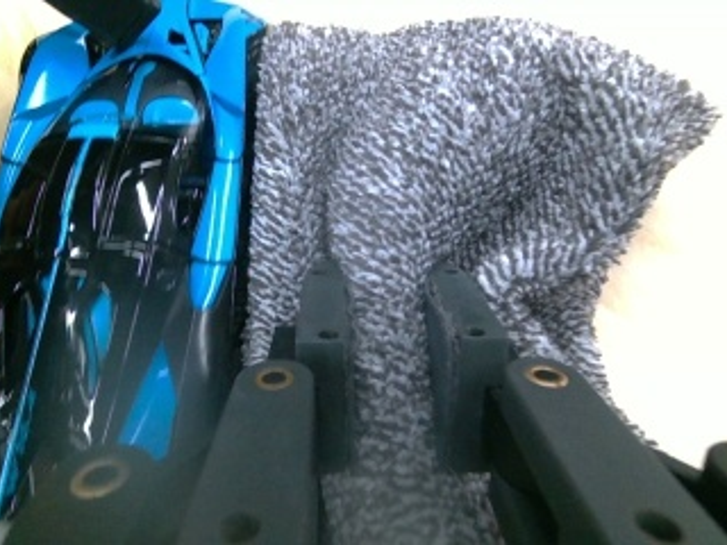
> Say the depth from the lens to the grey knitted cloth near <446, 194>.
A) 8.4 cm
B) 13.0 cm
A
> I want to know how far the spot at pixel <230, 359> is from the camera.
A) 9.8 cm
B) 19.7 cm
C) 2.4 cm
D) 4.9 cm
A
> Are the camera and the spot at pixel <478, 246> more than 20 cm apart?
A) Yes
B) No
B
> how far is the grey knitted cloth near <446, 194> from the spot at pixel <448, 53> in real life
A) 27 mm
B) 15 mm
A
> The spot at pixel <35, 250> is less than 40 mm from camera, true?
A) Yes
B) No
B
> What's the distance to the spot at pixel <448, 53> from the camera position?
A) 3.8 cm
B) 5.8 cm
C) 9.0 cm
C
